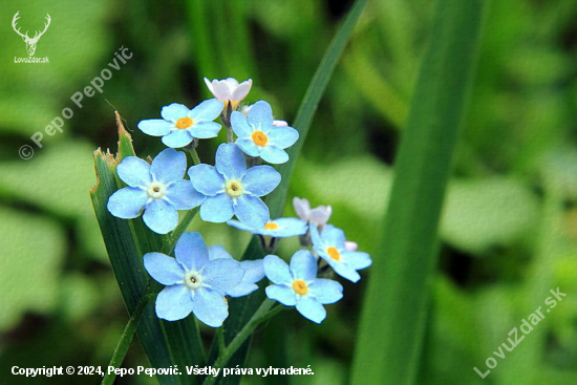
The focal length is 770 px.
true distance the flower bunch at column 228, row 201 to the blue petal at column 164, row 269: 0.8 cm
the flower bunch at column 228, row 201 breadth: 2.3 cm
